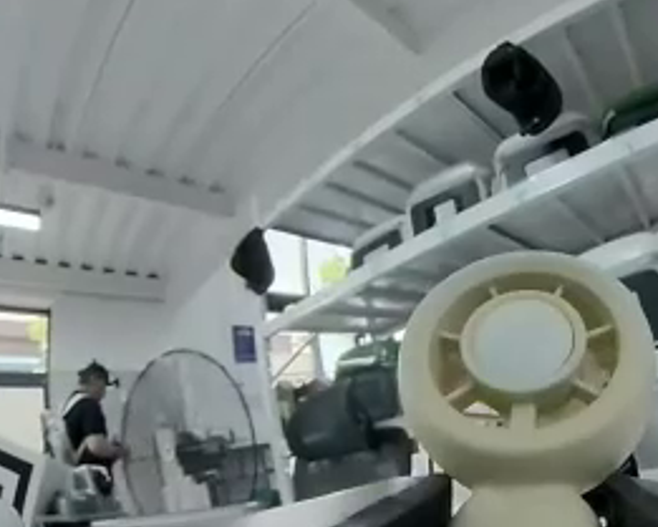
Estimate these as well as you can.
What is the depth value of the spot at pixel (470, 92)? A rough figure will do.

1.0 m

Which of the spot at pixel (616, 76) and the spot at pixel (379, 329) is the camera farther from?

The spot at pixel (379, 329)

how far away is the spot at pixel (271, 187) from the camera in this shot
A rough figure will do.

3.1 m

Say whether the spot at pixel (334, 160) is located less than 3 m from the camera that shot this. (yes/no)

Yes

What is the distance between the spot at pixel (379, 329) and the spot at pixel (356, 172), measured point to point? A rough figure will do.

0.7 m

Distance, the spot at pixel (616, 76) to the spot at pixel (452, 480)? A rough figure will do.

1.3 m

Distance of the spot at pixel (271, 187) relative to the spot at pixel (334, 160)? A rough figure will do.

1.8 m

